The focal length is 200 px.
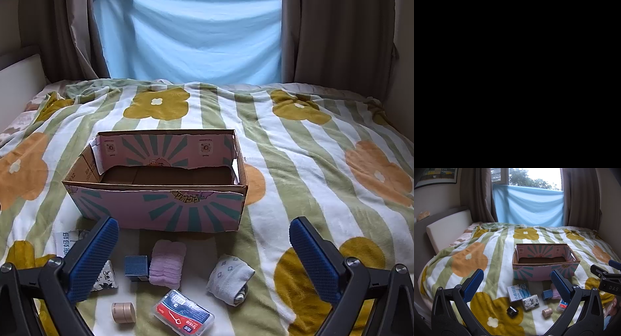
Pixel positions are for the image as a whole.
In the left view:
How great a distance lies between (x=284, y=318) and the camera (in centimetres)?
22.1

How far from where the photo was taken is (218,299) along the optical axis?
0.856ft

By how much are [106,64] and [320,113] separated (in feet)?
3.930

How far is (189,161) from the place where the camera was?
44.8cm

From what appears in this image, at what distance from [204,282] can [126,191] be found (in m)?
0.188

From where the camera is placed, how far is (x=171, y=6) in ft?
2.752

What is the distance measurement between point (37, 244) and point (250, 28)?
50.33 inches

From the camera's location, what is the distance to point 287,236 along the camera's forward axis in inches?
12.75

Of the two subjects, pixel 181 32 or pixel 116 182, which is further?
pixel 181 32

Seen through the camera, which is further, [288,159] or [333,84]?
[333,84]

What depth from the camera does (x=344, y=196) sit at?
0.385 m

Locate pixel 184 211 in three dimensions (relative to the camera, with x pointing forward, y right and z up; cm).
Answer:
(31.2, -3.6, -6.9)

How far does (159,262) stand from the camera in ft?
0.928

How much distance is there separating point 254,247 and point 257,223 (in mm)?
47

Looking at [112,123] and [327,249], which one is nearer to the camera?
[327,249]

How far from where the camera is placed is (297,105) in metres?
0.722

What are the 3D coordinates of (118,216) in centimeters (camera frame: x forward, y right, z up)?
(33.1, -15.7, -8.8)
